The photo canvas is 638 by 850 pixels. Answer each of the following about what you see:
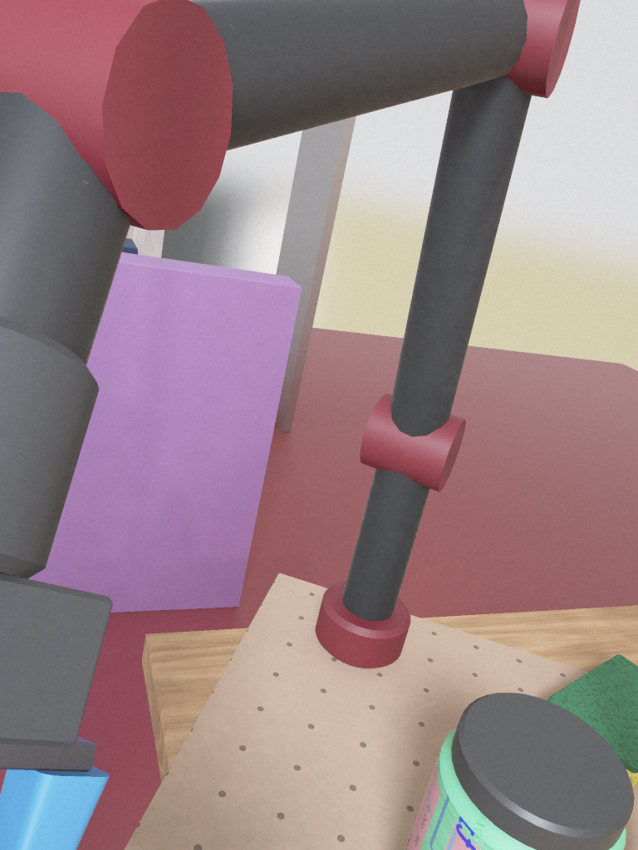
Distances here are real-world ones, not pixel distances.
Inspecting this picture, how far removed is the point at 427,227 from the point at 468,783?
0.284 meters

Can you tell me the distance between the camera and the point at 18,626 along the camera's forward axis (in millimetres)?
140

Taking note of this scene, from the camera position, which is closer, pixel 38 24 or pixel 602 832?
pixel 38 24

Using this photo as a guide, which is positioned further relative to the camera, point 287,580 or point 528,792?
point 287,580

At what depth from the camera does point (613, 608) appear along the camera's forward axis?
0.673 meters

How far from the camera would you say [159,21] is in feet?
0.502

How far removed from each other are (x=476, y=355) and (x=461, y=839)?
528.1 centimetres

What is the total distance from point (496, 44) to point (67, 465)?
0.266m

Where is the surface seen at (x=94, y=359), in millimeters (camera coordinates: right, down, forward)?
(-490, -142, 1528)

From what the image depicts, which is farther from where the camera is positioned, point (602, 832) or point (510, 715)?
point (510, 715)

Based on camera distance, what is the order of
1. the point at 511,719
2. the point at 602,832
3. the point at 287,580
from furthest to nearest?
the point at 287,580, the point at 511,719, the point at 602,832

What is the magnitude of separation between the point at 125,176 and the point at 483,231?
26.8cm

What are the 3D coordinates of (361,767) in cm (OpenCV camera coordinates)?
(2.7, 21.3, 43.4)

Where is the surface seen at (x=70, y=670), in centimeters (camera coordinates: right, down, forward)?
(-5.2, 5.1, 14.7)

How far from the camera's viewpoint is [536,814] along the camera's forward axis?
0.858 ft

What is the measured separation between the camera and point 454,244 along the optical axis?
15.30 inches

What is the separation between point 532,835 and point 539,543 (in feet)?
8.391

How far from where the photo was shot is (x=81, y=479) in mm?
1633

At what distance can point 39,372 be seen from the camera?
13.8 cm

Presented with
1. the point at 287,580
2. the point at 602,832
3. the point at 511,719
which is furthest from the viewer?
the point at 287,580

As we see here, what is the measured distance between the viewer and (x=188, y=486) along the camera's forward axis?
1735 millimetres

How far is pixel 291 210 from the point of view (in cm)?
322.5

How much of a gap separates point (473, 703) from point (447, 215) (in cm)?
25.0
